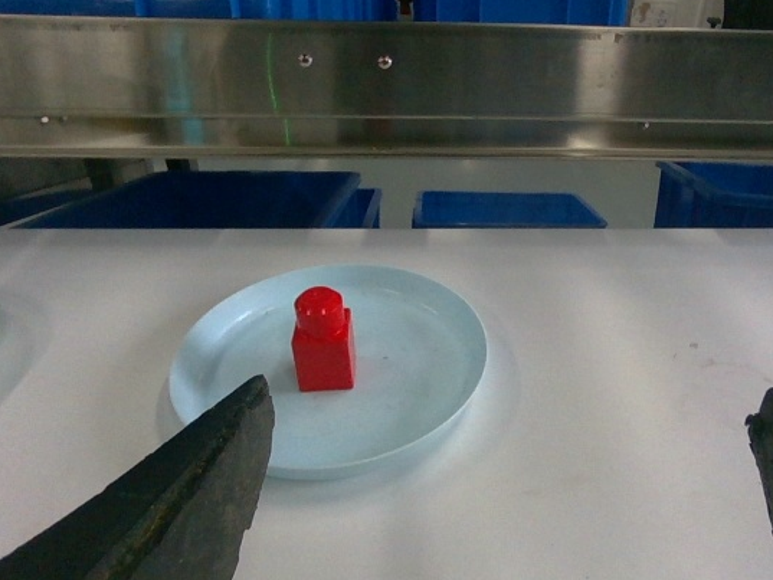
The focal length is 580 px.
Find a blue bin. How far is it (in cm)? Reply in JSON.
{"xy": [713, 196], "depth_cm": 80.1}
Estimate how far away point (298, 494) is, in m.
0.282
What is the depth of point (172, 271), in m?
0.453
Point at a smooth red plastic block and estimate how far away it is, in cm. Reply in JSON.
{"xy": [323, 340], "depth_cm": 31.6}
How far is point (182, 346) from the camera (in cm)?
34.2
